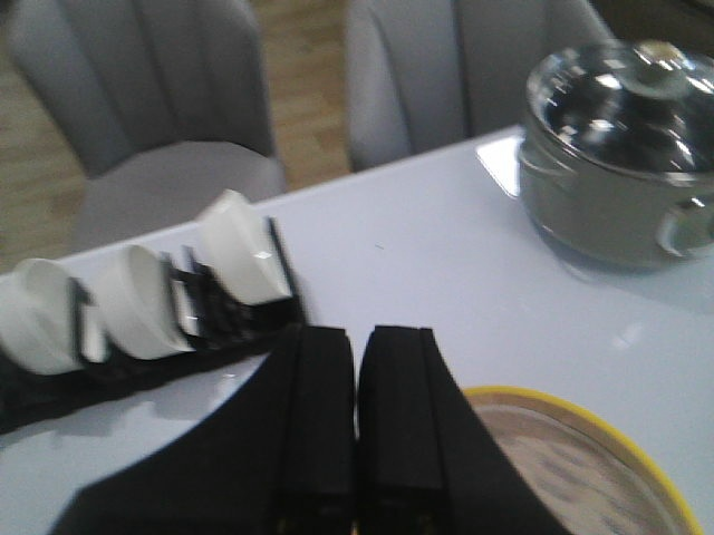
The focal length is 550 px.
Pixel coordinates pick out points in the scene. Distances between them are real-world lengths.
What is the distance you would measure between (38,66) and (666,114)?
1.125 m

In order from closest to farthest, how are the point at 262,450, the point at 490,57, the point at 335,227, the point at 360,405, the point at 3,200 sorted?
the point at 262,450 → the point at 360,405 → the point at 335,227 → the point at 490,57 → the point at 3,200

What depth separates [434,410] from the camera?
88mm

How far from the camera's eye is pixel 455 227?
0.692m

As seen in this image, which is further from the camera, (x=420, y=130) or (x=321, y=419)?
(x=420, y=130)

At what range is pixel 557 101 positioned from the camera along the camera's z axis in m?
0.604

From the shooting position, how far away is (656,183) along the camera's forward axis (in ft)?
1.711

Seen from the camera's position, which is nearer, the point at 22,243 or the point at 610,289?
the point at 610,289

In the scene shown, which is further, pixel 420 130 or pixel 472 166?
pixel 420 130

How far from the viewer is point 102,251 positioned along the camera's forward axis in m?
0.696

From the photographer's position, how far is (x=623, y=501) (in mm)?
398

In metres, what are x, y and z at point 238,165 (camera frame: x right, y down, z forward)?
(-0.278, -0.180, 1.273)

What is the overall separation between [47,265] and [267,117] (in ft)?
2.551

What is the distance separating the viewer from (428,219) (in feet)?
2.315

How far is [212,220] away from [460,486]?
477 millimetres

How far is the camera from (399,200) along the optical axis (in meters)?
0.732

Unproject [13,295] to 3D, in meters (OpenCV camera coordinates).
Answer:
(-0.316, 0.049, 0.507)

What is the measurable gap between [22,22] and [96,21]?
0.457 feet

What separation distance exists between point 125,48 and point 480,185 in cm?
89.5

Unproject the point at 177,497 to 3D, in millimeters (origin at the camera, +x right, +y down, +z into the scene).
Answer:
(-21, 30, 65)

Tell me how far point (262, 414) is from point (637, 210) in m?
0.552

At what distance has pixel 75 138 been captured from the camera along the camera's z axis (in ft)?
4.031

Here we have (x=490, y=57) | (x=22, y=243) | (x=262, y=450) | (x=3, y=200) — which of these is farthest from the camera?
(x=3, y=200)
